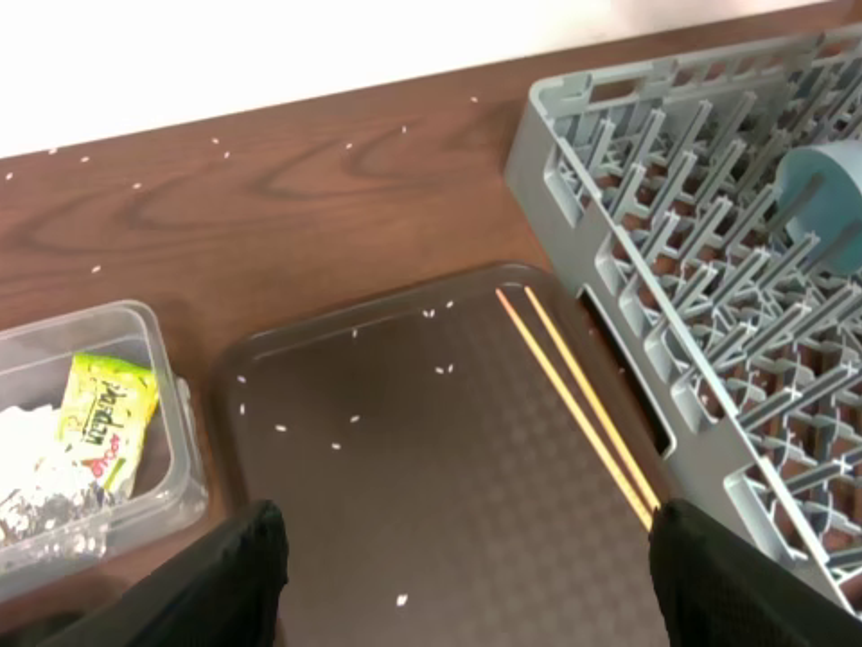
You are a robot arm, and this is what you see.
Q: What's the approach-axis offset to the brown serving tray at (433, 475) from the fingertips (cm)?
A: Roughly 25.9 cm
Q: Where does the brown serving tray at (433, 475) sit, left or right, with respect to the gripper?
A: Left
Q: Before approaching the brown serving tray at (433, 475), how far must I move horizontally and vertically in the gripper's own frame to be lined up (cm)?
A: Left 2.7 cm / down 21.0 cm
